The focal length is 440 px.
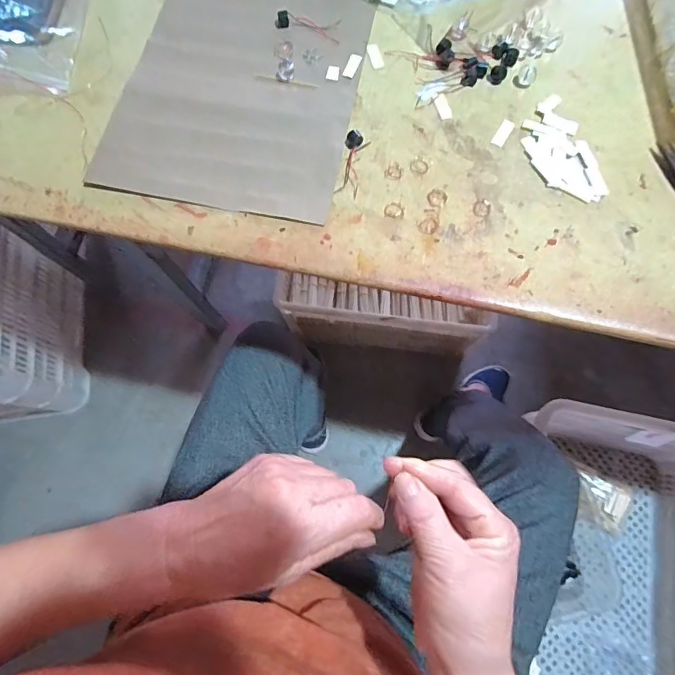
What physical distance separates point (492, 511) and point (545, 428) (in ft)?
1.732

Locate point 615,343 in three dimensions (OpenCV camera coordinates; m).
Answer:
(0.685, 0.013, 1.070)

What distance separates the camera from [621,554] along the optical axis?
0.961 meters

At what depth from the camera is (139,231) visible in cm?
36.2

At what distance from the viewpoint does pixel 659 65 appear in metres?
0.397

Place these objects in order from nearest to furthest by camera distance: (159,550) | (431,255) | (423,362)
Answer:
(159,550)
(431,255)
(423,362)

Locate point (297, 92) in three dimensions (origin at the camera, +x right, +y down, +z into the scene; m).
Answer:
(-0.037, -0.226, 0.403)

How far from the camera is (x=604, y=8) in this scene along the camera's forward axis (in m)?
0.422

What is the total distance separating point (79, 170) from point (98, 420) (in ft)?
2.782

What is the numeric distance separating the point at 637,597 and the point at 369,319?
817mm

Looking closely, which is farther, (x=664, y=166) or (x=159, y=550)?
(x=664, y=166)

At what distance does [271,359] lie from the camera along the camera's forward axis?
1.901 ft

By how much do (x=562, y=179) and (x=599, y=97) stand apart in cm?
10.2

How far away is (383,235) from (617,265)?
187 millimetres

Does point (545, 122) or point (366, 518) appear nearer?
point (366, 518)

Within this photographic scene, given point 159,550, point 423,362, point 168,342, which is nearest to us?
point 159,550

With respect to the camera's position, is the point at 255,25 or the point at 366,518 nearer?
the point at 366,518

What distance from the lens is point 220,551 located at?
25.8cm

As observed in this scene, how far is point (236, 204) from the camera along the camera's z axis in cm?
36.6

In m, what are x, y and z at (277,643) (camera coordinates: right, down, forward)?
(-0.042, 0.214, 0.315)

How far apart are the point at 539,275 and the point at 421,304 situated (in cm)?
58.7

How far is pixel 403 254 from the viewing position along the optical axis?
349 mm

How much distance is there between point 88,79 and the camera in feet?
1.355
